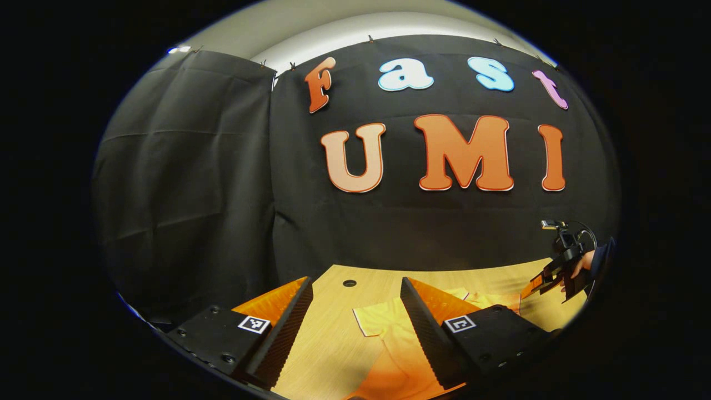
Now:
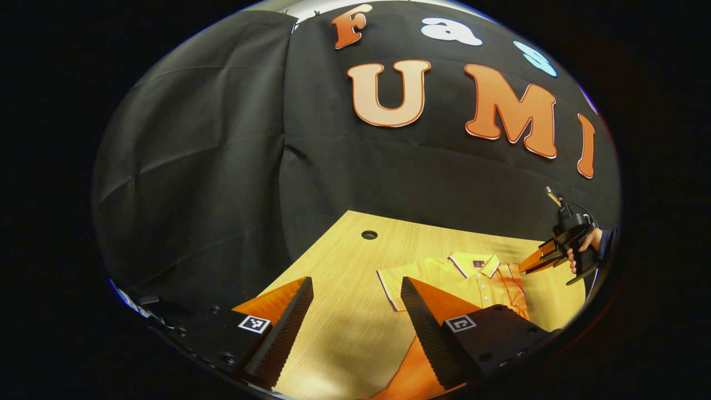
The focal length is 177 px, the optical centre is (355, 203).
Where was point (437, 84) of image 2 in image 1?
[393, 145]
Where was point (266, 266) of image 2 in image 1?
hidden
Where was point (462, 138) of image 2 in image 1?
[419, 194]
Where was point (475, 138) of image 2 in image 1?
[429, 192]
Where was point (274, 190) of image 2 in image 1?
[270, 248]
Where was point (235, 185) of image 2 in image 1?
[237, 244]
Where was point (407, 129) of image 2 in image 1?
[373, 193]
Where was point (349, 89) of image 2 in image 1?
[324, 157]
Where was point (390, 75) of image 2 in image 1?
[354, 142]
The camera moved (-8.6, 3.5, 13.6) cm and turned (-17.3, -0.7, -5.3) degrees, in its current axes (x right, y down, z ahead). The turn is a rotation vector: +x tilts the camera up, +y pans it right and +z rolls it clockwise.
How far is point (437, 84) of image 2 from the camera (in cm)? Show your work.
Same point in image 1: (393, 145)
Lens distortion: too large to triangulate
Depth: about 41.4 cm
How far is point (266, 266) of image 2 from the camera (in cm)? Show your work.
Same point in image 1: hidden, so can't triangulate
Depth: about 69.7 cm
